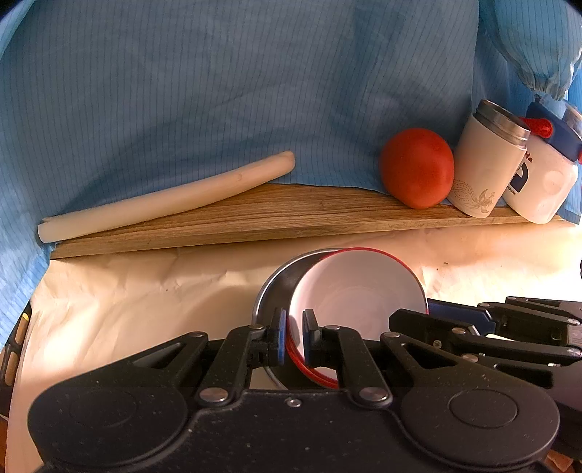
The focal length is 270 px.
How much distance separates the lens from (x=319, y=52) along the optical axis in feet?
0.584

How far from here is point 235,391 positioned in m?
0.061

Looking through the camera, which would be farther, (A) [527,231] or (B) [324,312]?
(A) [527,231]

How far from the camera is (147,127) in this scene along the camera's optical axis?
0.570 ft

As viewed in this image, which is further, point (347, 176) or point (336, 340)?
point (347, 176)

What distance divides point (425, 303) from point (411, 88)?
0.176 metres

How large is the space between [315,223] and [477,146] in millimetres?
165

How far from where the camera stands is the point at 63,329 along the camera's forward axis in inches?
7.02

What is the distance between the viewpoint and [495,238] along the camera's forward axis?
277 millimetres

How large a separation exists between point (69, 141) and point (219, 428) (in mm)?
217

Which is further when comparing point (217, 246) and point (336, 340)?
point (217, 246)

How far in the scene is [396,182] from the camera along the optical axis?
0.214 metres

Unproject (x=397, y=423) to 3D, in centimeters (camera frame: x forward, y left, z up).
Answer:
(4.9, -2.3, -3.7)

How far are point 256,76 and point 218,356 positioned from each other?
0.663 ft

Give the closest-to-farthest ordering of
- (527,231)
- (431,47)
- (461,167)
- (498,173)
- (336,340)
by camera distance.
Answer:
(336,340) < (431,47) < (498,173) < (461,167) < (527,231)

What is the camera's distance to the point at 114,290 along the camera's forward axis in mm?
222

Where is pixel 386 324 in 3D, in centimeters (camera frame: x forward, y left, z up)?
(16.8, -6.1, -4.6)

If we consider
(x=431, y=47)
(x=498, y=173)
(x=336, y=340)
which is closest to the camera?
(x=336, y=340)

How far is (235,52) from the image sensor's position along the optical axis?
161 millimetres

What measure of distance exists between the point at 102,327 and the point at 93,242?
0.253 ft

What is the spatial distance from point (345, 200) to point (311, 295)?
103 millimetres

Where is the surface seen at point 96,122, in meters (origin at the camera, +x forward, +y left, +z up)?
(0.148, 0.145, 0.097)

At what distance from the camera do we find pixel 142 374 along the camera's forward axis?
0.206 feet
